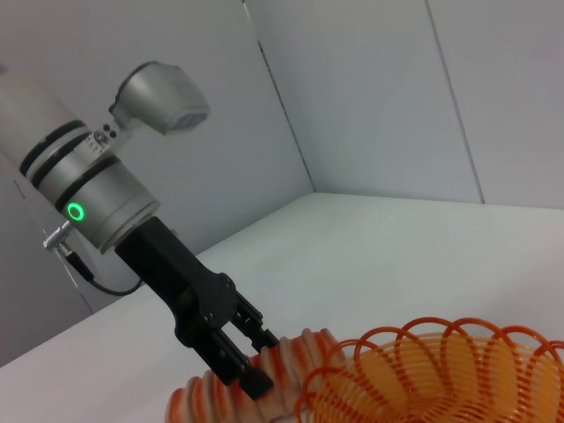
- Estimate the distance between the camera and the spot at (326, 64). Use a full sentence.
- From the lens, the spot at (326, 64) is about 32.3 inches away.
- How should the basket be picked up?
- Gently, by its looped rim.
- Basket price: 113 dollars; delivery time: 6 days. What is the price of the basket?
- The basket costs 113 dollars.
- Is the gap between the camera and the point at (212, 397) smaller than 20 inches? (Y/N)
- Y
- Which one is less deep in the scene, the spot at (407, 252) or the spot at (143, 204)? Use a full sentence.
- Of the spot at (407, 252) and the spot at (143, 204), the shallower in depth is the spot at (143, 204).
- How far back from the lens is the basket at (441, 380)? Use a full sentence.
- Seen from the camera, the basket at (441, 380) lies at a depth of 13.7 inches.
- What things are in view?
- A robot arm with a black gripper, a ridged striped object and an orange basket on a white surface.
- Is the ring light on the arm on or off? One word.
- On
